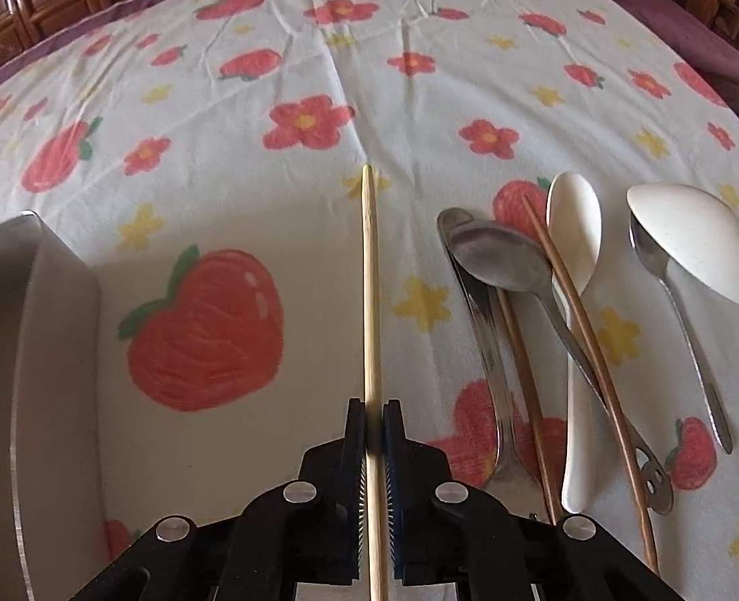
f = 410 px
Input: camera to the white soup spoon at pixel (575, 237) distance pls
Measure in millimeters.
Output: 176
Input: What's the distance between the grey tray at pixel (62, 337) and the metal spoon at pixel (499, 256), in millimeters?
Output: 194
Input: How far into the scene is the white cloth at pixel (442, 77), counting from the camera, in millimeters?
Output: 253
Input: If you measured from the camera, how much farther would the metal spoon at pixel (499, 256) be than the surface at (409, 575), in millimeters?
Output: 106
